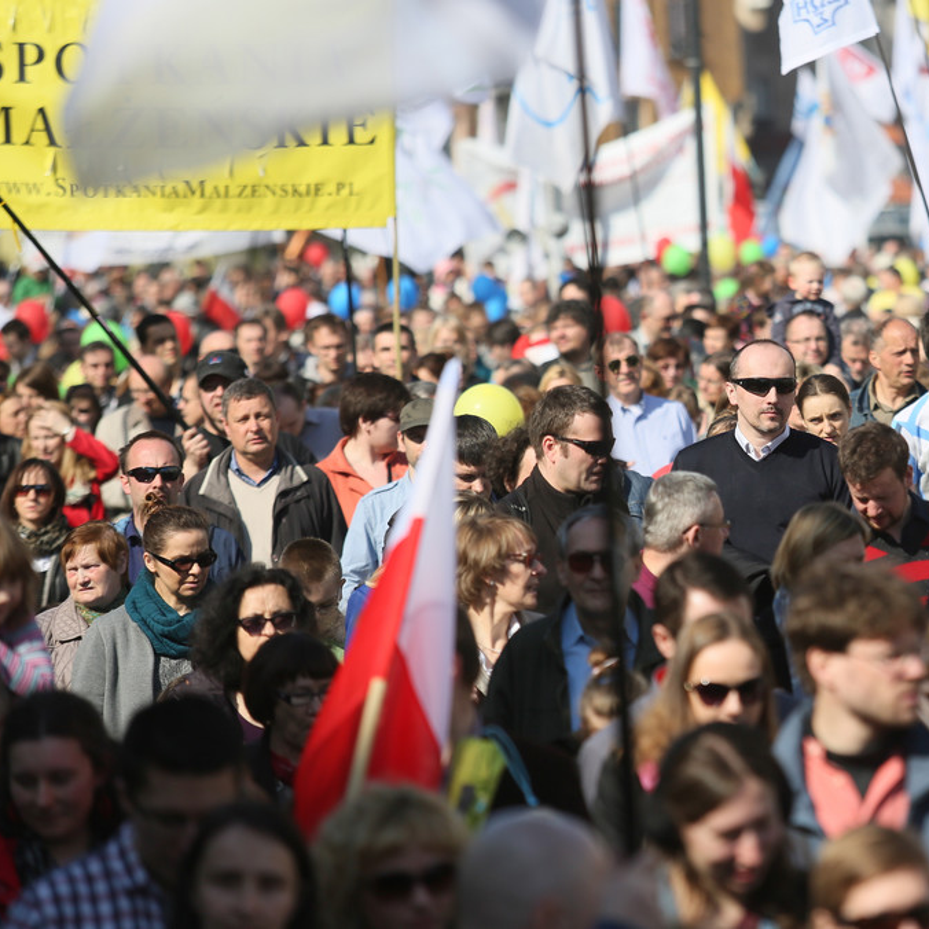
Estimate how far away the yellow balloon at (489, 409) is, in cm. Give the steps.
Edges: (462, 393), (523, 423)
Real size: about 30.5 cm
Size in pixels = sqrt((523 - 462)^2 + (423 - 393)^2) = 68 px
Focal length: about 4070 px
Distance from the camera = focal length * real size / size in pixels = 4070 * 30.5 / 68 = 1825.5 cm
